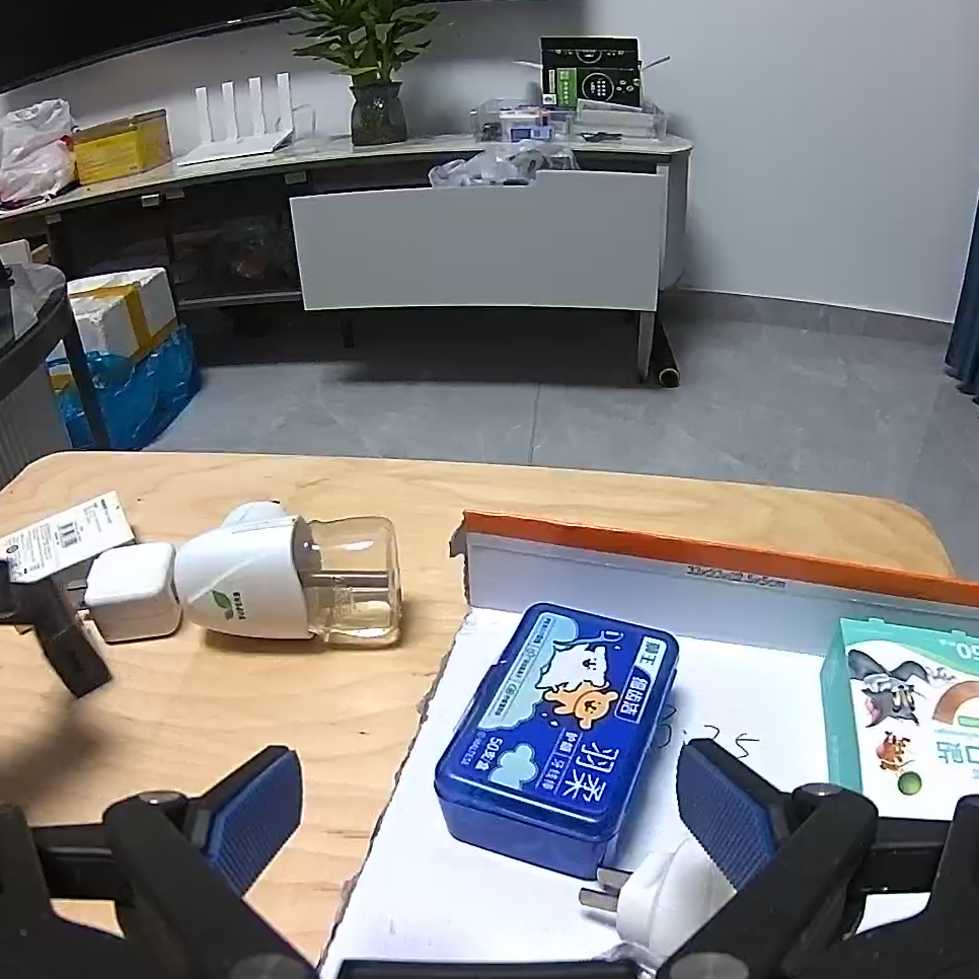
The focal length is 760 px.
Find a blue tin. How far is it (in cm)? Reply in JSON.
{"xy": [536, 775], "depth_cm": 21.5}
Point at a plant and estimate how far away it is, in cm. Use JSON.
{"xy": [368, 20], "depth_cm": 106.4}
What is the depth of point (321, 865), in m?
0.232
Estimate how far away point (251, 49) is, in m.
1.274
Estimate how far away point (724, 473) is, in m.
1.133
